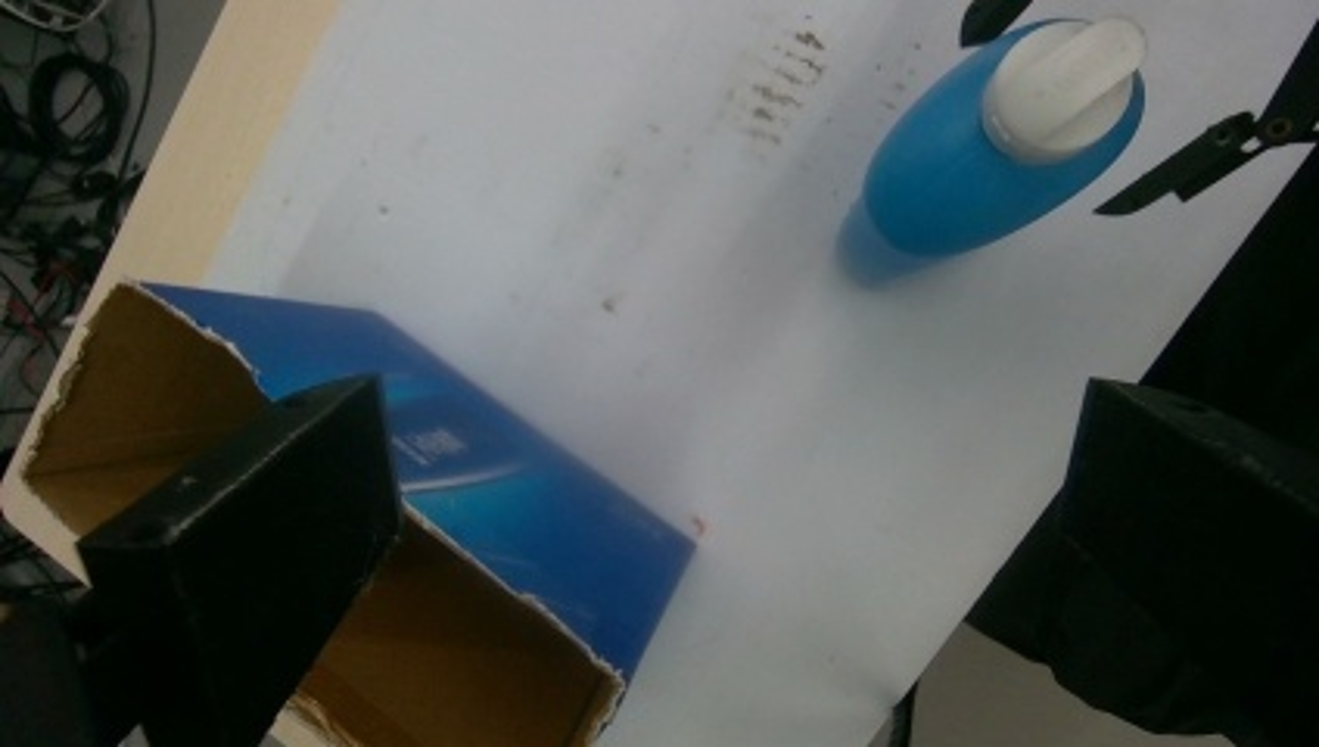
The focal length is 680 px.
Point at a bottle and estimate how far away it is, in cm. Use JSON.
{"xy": [1018, 129], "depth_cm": 17.9}
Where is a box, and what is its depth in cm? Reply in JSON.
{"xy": [483, 652], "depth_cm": 36.8}
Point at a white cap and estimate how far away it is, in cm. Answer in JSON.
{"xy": [1065, 76], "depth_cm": 16.8}
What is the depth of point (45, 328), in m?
1.256
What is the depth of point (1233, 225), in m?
0.331
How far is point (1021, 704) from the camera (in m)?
0.974
